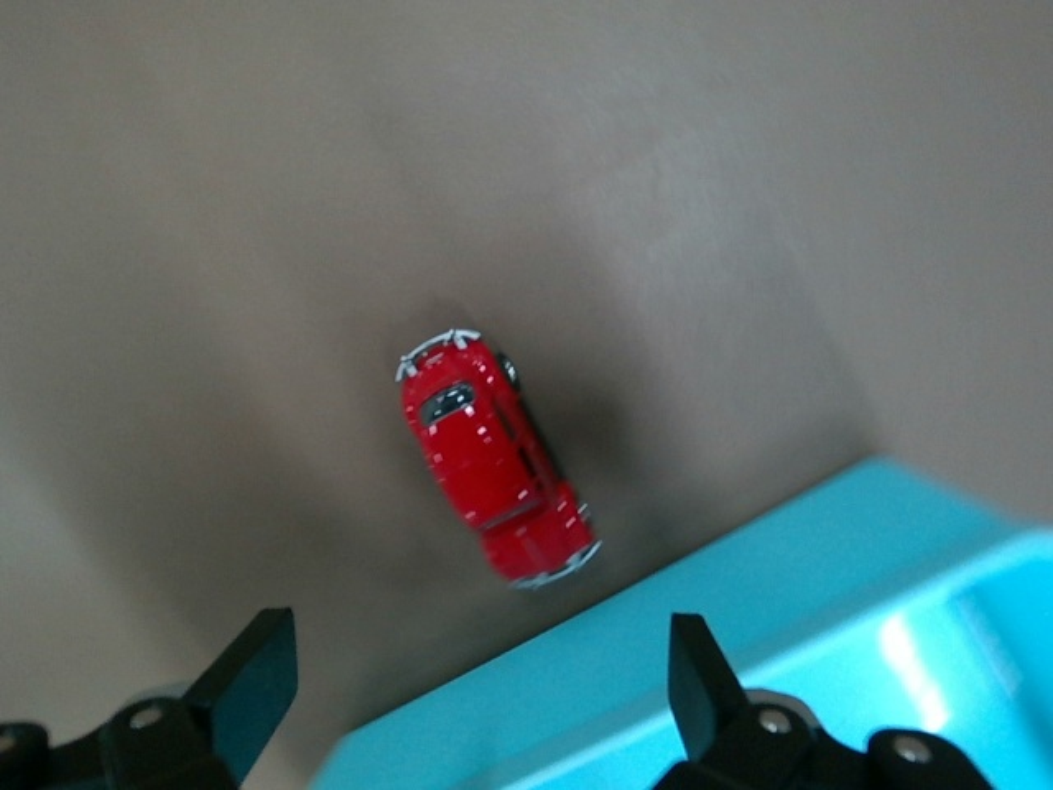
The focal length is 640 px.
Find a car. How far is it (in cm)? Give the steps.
Position in the image: (487, 456)
Edges: (431, 338), (555, 579)
Size in the image = sqrt((555 - 431)^2 + (579 - 338)^2) = 271 px
True size: about 11.5 cm
Distance from the camera = focal length * true size / size in the image = 640 * 11.5 / 271 = 27.2 cm
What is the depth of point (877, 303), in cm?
25.6
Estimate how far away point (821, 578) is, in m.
0.206
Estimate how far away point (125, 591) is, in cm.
31.2
